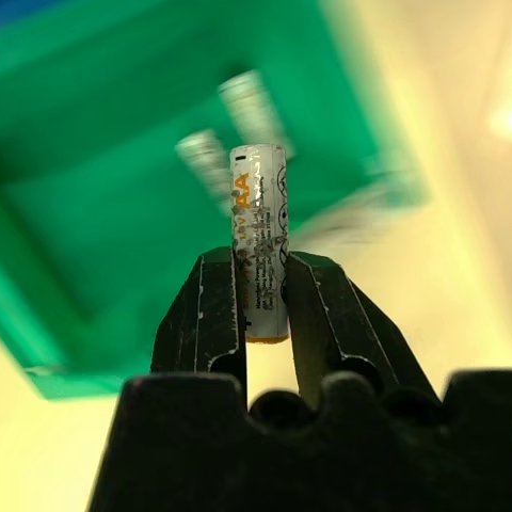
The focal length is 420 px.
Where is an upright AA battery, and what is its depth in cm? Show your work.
Pixel: (256, 240)
Edge pixels: (257, 144), (262, 342)
Size in pixels = √((262 − 257)² + (342 − 144)²) = 198 px
True size ≈ 4.8 cm
Depth = focal length × true size ÷ size in pixels = 420 × 4.8 ÷ 198 = 10.2 cm
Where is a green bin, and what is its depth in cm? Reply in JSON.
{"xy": [54, 244], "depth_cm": 19.7}
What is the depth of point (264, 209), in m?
0.101
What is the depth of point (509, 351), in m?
0.298
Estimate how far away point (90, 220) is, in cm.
20.3
